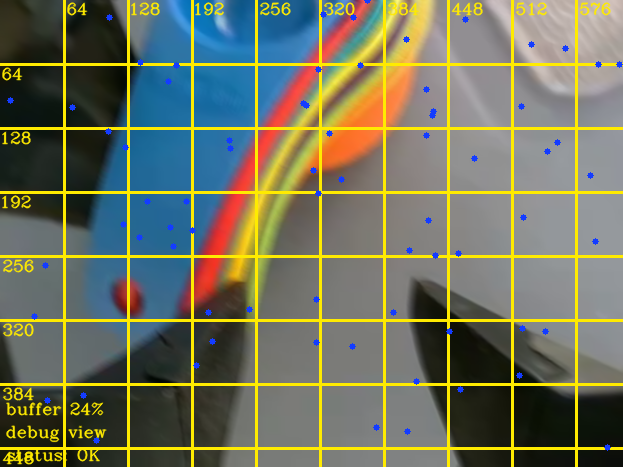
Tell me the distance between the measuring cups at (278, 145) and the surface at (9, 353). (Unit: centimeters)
16.2

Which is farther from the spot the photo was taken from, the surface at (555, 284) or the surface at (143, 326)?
surface at (555, 284)

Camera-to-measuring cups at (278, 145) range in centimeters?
9.9

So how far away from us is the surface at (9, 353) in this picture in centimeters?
17.7

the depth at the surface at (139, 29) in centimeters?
19.9

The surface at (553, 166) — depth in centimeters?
15.1

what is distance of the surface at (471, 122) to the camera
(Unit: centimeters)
15.9

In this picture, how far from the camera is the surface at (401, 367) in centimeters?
14.7

